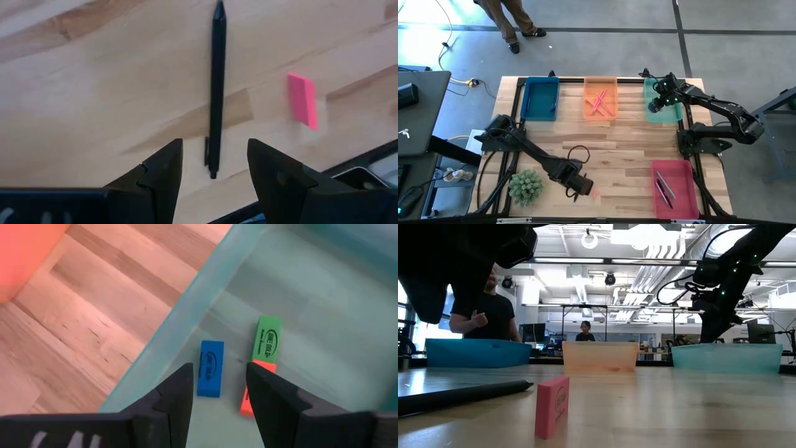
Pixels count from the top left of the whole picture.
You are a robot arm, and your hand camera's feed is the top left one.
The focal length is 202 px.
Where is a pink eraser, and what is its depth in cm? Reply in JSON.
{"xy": [303, 99], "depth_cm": 16.6}
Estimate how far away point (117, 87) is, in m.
0.15
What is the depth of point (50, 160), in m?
0.16
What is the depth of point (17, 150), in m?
0.15
